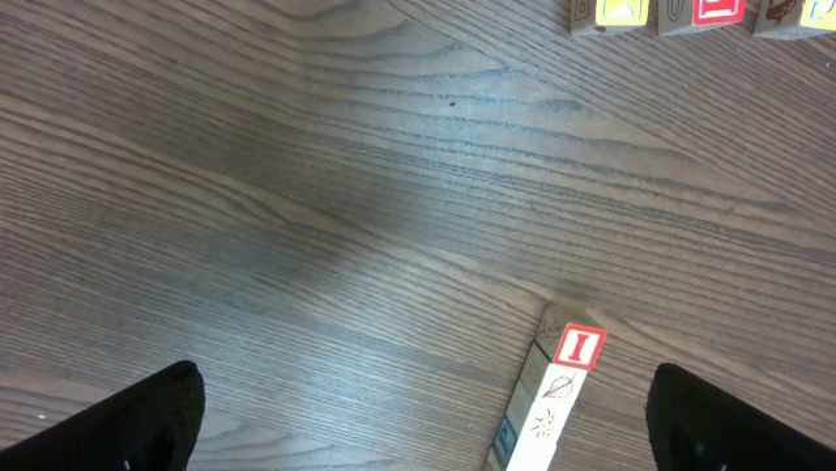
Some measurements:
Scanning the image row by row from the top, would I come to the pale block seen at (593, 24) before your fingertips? yes
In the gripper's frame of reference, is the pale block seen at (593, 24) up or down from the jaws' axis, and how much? up 7.5 cm
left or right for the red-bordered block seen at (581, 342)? right
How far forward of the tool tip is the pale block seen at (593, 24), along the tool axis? roughly 18.2 cm
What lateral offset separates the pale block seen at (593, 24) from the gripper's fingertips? right 9.3 cm
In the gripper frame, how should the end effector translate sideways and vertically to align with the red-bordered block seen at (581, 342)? right 10.6 cm, down 11.1 cm
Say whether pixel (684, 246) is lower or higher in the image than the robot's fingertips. higher
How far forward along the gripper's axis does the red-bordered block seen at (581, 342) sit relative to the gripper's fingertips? roughly 14.7 cm
